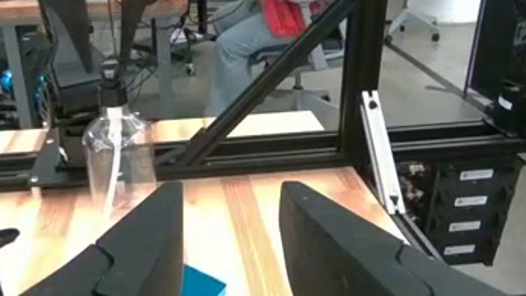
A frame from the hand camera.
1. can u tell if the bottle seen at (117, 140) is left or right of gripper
Left
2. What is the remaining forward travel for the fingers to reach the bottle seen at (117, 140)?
Around 373 mm
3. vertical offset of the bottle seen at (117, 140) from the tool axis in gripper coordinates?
Down: 136 mm
